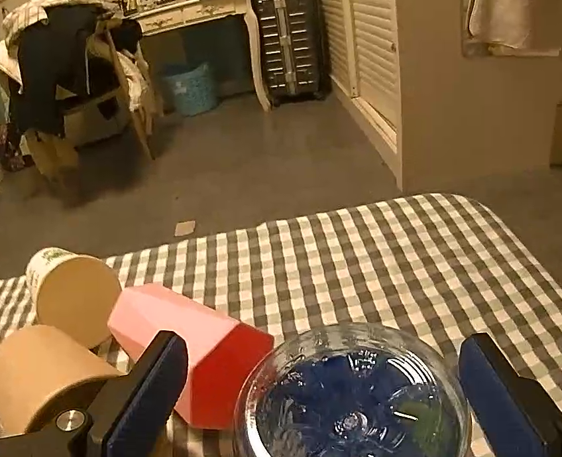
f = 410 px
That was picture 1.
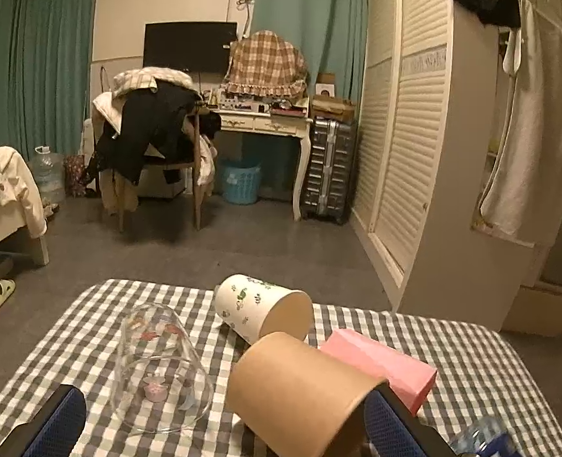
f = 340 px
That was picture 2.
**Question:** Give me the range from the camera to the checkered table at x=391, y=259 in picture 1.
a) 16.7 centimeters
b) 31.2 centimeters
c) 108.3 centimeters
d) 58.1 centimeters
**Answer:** b)

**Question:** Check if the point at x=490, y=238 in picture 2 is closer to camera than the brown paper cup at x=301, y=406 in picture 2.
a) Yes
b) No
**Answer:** b)

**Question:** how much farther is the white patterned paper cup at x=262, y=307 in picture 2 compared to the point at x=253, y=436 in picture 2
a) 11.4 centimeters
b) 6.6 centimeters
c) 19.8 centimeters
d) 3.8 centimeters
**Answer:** b)

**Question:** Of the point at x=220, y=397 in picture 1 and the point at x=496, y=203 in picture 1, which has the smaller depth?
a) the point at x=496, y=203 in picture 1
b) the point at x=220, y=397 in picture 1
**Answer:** b)

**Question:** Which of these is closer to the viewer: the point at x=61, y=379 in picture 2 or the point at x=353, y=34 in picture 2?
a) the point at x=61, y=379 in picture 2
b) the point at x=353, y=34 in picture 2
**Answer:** a)

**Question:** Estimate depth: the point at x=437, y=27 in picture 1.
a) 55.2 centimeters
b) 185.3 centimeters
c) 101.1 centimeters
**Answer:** c)

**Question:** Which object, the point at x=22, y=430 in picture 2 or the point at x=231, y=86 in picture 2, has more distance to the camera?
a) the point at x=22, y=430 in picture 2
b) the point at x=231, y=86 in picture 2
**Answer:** b)

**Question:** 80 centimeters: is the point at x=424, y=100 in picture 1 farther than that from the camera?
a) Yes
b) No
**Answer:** a)

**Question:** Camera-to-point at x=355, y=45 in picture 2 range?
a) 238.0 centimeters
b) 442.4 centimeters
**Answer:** a)

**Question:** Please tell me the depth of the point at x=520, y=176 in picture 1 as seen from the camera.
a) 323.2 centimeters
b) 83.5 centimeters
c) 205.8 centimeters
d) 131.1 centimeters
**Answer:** d)

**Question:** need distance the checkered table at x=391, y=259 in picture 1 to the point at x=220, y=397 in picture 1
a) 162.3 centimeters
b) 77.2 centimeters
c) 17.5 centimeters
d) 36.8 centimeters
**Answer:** c)

